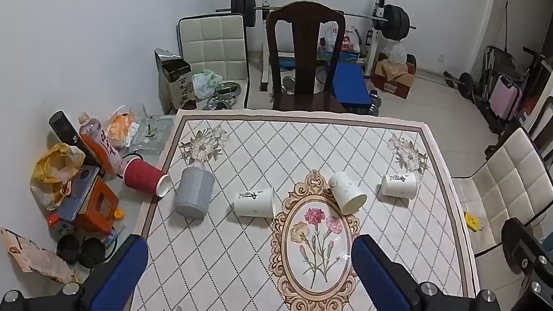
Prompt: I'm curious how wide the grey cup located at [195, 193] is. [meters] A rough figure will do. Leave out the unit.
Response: 0.08

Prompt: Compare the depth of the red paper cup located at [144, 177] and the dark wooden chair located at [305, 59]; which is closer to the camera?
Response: red paper cup

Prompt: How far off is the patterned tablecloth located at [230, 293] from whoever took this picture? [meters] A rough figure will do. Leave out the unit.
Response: 0.47

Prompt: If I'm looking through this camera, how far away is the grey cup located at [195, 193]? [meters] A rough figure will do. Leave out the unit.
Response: 0.55

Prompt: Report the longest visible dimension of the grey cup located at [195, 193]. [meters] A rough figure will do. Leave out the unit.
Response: 0.13

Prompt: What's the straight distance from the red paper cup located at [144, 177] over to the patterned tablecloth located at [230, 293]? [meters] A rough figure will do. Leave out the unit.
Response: 0.35

